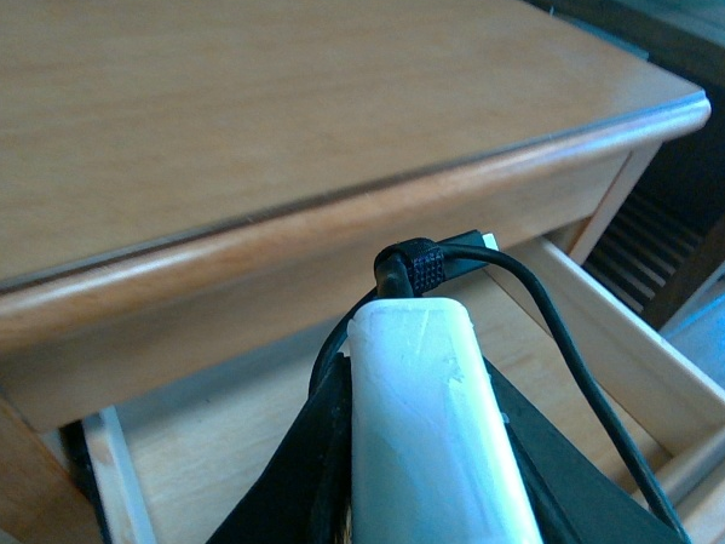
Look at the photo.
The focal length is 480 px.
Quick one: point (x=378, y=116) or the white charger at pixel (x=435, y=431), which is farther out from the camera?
point (x=378, y=116)

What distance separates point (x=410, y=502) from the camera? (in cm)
6.2 cm

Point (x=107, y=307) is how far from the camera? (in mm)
162 mm

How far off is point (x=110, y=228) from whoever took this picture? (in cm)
17.7 cm

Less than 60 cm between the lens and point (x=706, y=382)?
yes

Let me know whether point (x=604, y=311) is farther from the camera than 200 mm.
yes

